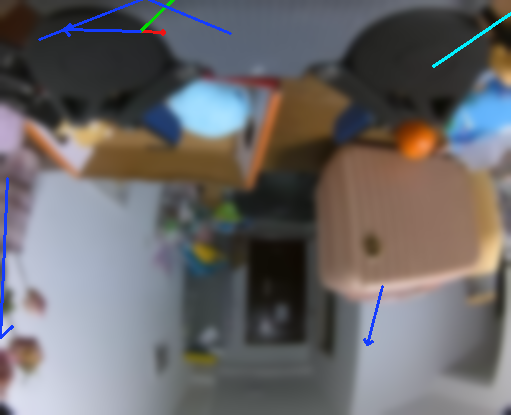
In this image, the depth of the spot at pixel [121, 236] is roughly 128.2 cm.
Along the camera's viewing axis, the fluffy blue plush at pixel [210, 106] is 21.3 cm out.
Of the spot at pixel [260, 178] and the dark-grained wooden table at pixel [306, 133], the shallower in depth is the dark-grained wooden table at pixel [306, 133].
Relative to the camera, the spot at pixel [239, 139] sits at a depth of 35.9 cm.
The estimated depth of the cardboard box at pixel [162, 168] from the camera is 38.3 cm.
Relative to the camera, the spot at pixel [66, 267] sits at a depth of 75.8 cm.
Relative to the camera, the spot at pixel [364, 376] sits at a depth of 191.1 cm.
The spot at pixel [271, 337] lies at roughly 403.5 cm from the camera.
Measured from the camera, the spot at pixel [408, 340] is 201.8 cm away.
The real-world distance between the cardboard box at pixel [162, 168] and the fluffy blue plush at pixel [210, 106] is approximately 20.9 cm.
